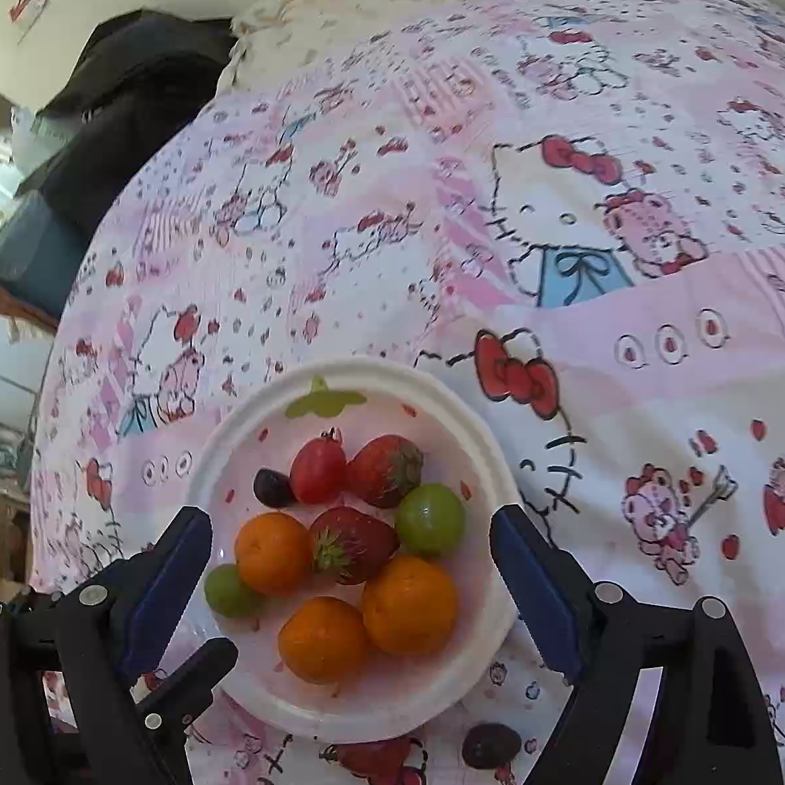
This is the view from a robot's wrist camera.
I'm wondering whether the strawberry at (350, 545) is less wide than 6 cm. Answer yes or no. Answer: yes
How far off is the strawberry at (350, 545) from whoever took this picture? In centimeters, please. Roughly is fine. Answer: 15
